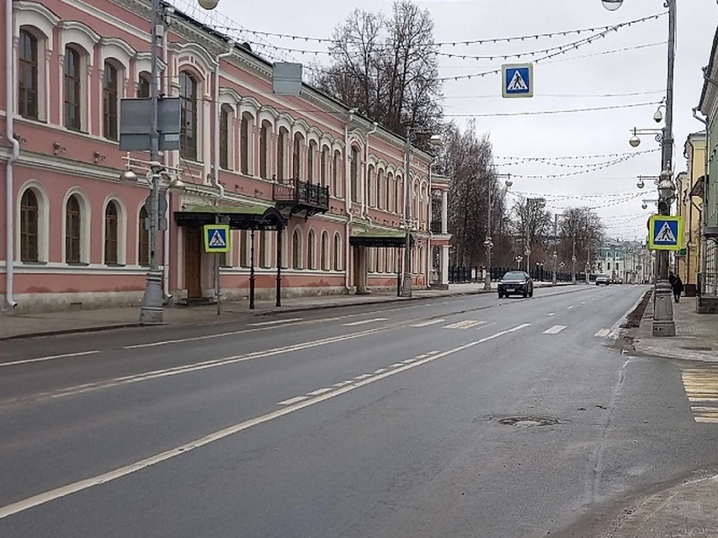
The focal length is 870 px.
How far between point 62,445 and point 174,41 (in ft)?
86.2

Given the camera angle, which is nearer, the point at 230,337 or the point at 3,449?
the point at 3,449

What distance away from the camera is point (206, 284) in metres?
34.7

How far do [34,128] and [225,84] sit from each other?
12335 millimetres

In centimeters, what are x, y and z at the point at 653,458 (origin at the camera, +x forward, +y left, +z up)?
(800, -270, -174)

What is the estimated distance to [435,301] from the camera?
45487mm

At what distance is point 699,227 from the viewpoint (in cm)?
5845

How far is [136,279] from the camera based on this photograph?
29.9 m

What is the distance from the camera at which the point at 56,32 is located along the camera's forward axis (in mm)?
25796

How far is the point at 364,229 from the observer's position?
176ft

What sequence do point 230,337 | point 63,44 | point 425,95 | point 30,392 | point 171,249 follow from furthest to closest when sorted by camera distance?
point 425,95, point 171,249, point 63,44, point 230,337, point 30,392

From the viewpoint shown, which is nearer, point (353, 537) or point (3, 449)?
point (353, 537)

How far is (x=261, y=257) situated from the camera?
40.2 metres

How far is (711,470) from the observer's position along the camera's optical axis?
24.7ft

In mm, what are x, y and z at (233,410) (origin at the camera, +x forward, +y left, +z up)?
(9724, 1396, -1579)

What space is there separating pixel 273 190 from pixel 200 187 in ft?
25.3

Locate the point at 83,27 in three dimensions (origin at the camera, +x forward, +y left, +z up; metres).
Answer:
(26.73, 8.42, 7.40)

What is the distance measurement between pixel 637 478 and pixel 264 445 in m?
3.26

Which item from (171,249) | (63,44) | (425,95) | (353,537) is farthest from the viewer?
(425,95)

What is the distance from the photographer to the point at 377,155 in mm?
56309

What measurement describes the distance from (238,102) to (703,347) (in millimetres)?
23417

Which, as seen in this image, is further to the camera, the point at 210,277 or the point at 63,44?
the point at 210,277

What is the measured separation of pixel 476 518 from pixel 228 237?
889 inches
